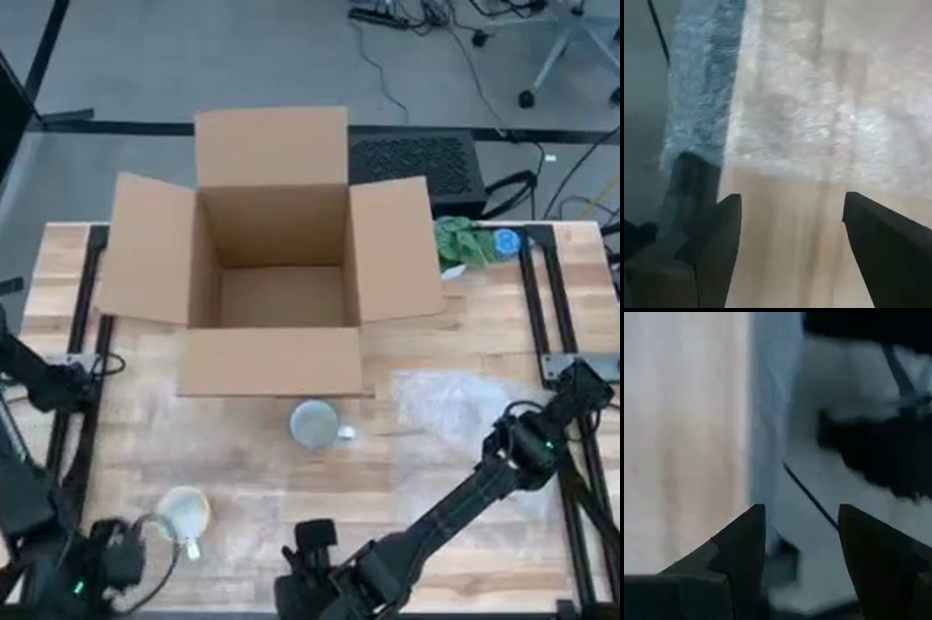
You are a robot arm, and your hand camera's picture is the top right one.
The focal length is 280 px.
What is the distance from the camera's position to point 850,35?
18.7cm

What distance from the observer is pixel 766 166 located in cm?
16.7

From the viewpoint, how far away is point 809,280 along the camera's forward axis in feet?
0.51

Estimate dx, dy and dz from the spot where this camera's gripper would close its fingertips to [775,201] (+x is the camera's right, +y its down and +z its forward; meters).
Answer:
(-0.007, 0.009, 0.054)

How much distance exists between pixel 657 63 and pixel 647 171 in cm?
37.6

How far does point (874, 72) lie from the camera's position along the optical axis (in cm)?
18.3

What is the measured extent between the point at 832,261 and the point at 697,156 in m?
0.10

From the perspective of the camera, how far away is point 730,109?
0.17 metres

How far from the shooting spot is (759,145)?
6.64 inches

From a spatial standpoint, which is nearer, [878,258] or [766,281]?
[878,258]

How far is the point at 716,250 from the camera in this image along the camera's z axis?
0.07 metres

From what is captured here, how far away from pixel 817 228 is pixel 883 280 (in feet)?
0.28

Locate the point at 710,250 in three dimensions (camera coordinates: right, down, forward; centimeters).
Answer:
(-1.6, 2.3, 6.4)

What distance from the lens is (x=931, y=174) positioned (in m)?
0.17

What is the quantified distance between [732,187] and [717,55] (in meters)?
0.09

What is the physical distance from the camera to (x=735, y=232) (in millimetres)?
90

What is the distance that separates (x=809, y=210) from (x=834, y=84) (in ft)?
0.27

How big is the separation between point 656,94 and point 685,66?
828mm

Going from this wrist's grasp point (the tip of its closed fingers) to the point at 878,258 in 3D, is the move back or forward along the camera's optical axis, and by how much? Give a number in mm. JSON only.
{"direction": "back", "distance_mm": 28}

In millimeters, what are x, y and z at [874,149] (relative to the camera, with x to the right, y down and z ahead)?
(59, -3, 173)

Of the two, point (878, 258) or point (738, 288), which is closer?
point (878, 258)

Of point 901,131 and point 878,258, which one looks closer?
point 878,258

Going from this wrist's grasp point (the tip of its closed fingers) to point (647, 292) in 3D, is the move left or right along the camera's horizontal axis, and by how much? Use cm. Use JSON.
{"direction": "left", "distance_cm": 2.4}

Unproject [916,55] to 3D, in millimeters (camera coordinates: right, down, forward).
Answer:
(92, -66, 188)

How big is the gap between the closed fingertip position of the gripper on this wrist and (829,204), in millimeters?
62
